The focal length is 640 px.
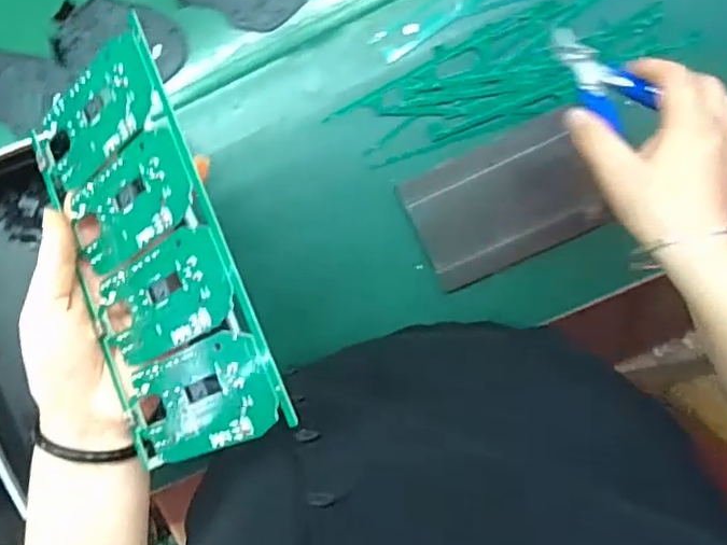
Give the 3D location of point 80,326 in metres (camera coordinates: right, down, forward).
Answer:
(-0.144, 0.028, 0.309)

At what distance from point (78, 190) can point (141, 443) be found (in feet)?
0.44

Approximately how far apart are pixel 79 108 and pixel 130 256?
0.08m

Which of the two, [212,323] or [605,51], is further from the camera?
[605,51]

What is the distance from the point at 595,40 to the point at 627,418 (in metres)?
0.29

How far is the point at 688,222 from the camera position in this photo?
41.5 cm

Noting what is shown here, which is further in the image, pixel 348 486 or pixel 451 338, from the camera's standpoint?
pixel 451 338

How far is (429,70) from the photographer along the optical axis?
0.54 metres

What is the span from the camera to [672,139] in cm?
42.2

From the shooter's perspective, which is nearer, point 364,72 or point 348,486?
point 348,486

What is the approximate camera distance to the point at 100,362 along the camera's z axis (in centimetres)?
31.5

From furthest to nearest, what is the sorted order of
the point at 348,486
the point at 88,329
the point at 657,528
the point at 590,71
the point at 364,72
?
the point at 364,72
the point at 590,71
the point at 88,329
the point at 348,486
the point at 657,528

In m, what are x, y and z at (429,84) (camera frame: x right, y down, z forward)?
(0.050, -0.156, 0.546)

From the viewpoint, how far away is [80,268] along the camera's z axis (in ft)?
1.04

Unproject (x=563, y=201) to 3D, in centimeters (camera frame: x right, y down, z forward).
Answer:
(15.5, -5.8, 56.2)

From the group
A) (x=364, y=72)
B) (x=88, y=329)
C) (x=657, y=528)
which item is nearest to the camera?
(x=657, y=528)

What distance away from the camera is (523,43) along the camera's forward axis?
21.77 inches

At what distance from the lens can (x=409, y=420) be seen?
13.55 inches

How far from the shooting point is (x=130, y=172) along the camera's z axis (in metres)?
0.29

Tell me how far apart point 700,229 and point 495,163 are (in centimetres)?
18.1

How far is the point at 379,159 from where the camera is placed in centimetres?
55.4

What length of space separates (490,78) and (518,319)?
0.20 meters

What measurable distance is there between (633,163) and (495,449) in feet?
0.69
